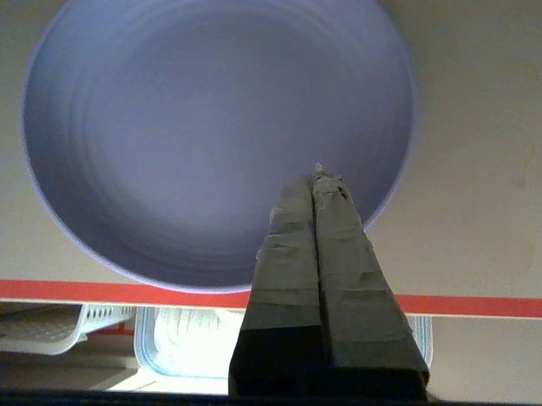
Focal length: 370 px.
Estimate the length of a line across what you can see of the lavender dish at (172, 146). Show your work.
Actual span ~ 19.0 cm
Opposite edges: (23, 146), (410, 146)
Apparent span = 410 - 23 = 387 px
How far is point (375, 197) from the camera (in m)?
0.180
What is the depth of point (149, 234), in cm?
18.8
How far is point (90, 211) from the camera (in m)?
0.183
